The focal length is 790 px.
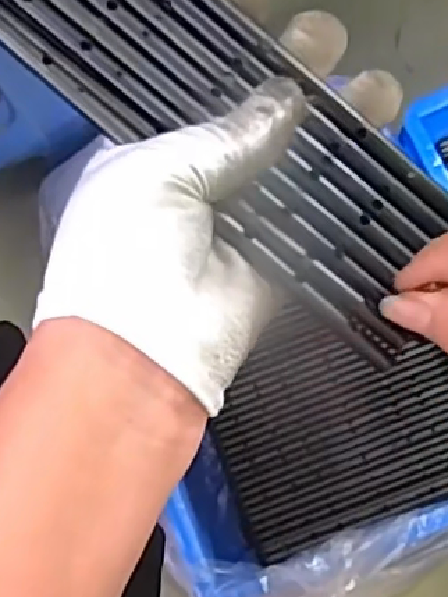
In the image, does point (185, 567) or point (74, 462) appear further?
point (185, 567)

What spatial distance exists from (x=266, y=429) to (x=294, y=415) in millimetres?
28

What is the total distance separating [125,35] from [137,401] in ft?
0.413

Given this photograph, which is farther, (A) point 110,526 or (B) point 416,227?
(B) point 416,227

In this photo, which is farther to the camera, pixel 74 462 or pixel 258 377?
pixel 258 377

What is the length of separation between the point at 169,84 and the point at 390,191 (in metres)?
0.086

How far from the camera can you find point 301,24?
11.25 inches

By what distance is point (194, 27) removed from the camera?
0.281m

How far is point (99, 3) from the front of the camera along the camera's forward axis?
0.914 feet

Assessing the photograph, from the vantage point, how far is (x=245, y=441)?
0.698 meters

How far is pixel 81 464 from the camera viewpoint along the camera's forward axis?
0.235 m

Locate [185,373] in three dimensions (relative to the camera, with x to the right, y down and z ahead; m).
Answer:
(-0.012, 0.024, 0.244)

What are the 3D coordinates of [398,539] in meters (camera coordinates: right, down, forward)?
(0.148, 0.204, 0.646)

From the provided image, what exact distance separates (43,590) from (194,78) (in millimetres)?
178

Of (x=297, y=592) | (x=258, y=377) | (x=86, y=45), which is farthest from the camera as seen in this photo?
(x=258, y=377)

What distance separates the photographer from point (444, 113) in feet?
2.529

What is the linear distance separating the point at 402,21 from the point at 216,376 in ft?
2.449

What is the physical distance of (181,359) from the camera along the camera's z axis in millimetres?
244

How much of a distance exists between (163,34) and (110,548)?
17.3cm

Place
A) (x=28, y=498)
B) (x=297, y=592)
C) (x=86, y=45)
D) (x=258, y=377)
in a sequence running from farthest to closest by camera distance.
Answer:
(x=258, y=377) → (x=297, y=592) → (x=86, y=45) → (x=28, y=498)

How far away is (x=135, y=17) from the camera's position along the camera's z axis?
0.280 meters

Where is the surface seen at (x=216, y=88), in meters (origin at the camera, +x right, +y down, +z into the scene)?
(-0.003, -0.071, 0.282)

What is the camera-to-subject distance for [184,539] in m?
0.650
